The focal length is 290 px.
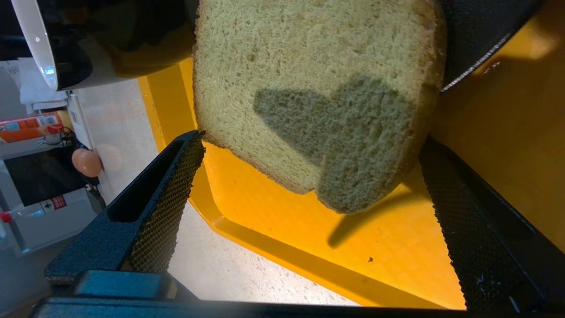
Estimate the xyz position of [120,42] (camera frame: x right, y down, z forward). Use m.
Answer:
(-0.101, -0.070, 0.174)

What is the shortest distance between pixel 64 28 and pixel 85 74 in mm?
31

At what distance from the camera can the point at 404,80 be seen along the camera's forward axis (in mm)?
96

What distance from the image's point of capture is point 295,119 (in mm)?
133

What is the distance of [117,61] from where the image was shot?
18.2 cm

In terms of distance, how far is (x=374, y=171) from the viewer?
0.111m

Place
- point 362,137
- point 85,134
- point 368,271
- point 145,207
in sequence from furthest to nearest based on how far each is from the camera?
point 85,134
point 368,271
point 362,137
point 145,207

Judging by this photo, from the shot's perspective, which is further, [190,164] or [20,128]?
[20,128]

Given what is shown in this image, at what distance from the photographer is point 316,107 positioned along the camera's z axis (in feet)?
0.406

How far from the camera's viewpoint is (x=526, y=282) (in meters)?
0.063

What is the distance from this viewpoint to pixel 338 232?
18.1 cm

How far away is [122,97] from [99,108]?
153 mm

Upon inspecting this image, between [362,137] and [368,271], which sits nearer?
[362,137]

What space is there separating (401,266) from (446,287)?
0.073 ft

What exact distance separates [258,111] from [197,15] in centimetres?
7.4

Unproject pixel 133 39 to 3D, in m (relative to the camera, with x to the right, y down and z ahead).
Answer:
(-0.094, -0.073, 0.176)

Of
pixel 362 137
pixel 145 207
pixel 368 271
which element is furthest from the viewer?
pixel 368 271

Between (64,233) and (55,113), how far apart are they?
1.062m

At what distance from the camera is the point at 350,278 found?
0.177m

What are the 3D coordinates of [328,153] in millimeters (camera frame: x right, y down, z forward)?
(19, -2, 124)

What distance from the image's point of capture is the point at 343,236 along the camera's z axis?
179 mm

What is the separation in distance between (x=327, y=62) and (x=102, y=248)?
0.325 feet

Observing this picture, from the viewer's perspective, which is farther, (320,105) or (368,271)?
(368,271)
